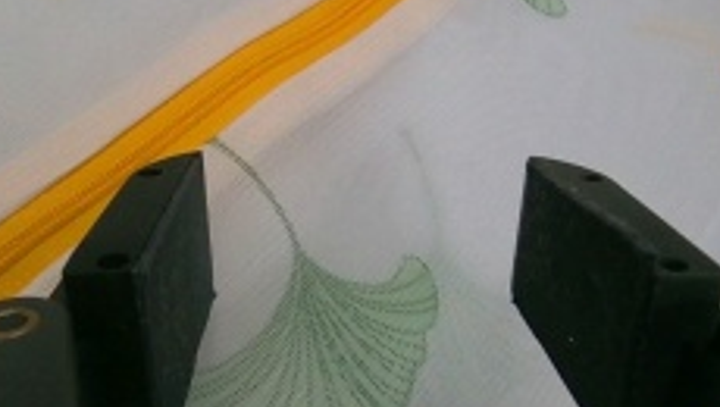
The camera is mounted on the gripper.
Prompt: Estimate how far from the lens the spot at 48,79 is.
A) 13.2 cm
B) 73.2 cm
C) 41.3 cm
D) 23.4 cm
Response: A

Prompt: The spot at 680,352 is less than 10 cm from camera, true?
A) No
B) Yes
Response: B

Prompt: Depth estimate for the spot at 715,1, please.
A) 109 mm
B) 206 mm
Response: B

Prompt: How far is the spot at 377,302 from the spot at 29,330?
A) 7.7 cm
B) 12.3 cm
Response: A

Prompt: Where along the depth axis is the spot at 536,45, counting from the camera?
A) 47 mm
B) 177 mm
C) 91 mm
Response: B

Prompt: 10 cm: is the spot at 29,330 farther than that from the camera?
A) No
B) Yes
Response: A

